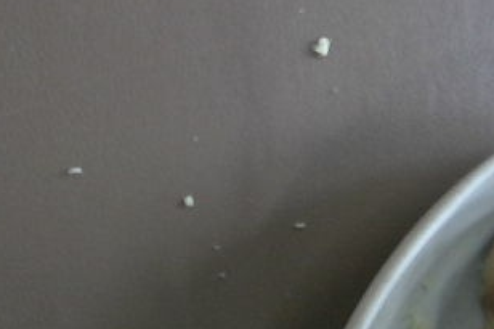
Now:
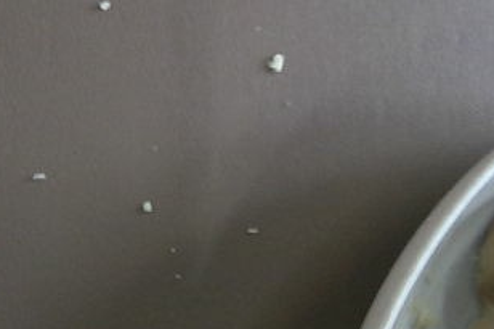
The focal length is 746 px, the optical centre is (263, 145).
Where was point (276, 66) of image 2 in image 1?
[322, 50]
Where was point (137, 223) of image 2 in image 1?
[178, 219]
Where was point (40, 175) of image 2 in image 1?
[76, 169]
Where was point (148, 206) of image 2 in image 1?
[189, 200]
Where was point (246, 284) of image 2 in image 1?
[294, 282]
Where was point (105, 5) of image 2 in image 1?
out of view
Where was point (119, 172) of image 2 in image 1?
[158, 165]
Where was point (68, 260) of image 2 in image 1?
[106, 259]
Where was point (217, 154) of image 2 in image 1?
[261, 145]
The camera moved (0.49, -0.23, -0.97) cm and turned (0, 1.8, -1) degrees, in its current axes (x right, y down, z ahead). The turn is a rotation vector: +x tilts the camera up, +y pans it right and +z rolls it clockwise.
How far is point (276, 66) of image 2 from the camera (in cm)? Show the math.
Same point in image 1: (322, 50)
Lens distortion: small
With the camera's turn undone = (322, 50) rotated by (0, -1.8, 1) degrees = (300, 51)
Shift in x = 300 - 276 = 24 px
Pixels from centre = 300 - 263 = 37 px
Depth = (focal length * move right - pixels from centre * move ahead) / shift = (746 * 0.49 - 37 * (-0.97)) / 24 = (365.54 - (-35.89)) / 24 = 401.43 / 24 = 16.7 cm
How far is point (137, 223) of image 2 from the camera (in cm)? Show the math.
Same point in image 1: (178, 219)
Lens distortion: small
With the camera's turn undone = (178, 219) rotated by (0, -1.8, 1) degrees = (153, 218)
Shift in x = 153 - 137 = 16 px
Pixels from centre = 153 - 263 = -110 px
Depth = (focal length * move right - pixels from centre * move ahead) / shift = (746 * 0.49 - (-110) * (-0.97)) / 16 = (365.54 - 106.7) / 16 = 258.84 / 16 = 16.2 cm
